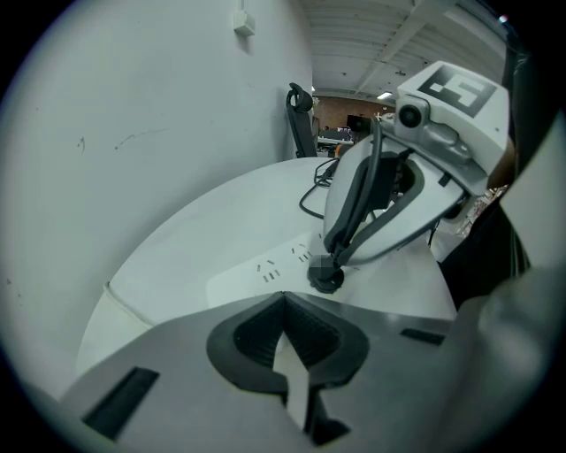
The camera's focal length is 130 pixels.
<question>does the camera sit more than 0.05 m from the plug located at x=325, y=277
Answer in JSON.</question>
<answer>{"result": true}</answer>
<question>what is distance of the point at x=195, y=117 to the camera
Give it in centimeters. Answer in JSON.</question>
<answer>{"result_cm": 25.0}</answer>
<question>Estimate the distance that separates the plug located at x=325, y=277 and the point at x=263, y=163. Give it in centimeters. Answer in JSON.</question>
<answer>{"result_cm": 69.0}</answer>
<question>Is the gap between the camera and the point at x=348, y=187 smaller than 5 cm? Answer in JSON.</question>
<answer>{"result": false}</answer>
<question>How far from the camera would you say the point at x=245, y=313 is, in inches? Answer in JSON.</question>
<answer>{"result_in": 2.6}</answer>
